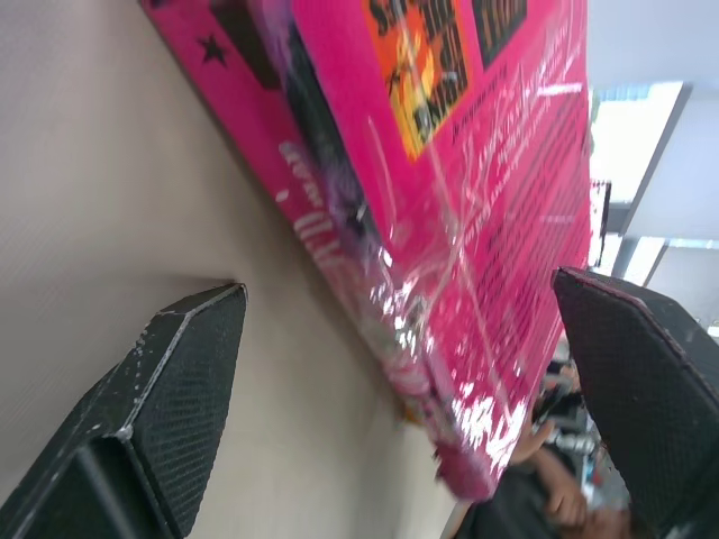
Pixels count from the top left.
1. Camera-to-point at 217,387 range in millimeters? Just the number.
80
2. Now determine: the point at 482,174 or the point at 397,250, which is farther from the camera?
point at 482,174
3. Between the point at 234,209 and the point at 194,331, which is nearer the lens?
point at 194,331
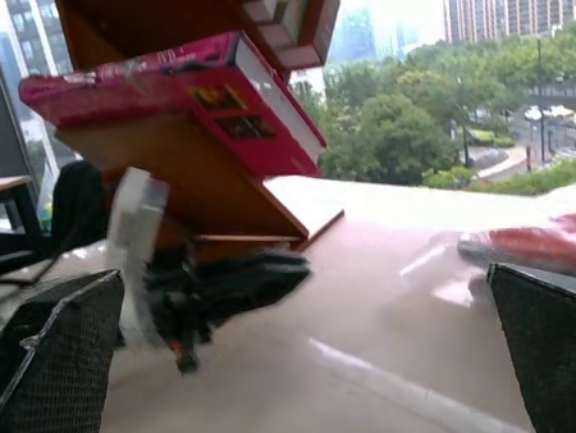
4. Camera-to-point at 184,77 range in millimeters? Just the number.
349
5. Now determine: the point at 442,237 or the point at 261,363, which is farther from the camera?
point at 442,237
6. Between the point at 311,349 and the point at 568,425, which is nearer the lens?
point at 568,425
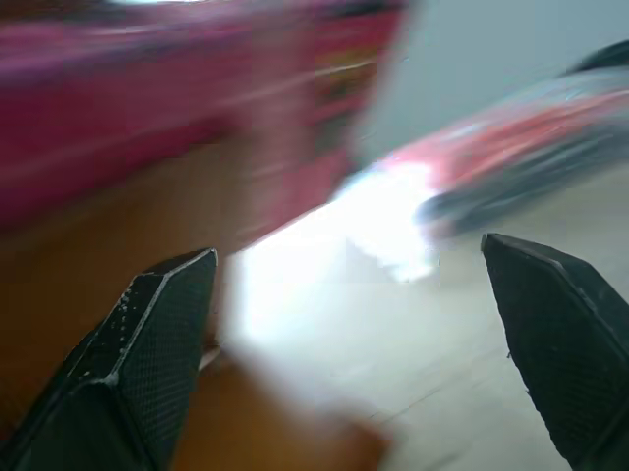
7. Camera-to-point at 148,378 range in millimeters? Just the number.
65
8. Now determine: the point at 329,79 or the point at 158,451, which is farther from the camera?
point at 329,79
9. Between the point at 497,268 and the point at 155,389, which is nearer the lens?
point at 155,389
